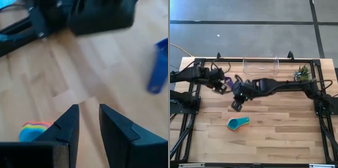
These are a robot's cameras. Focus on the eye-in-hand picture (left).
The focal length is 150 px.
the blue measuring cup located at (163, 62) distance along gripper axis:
21.5 centimetres
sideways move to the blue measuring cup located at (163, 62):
17.3 centimetres right
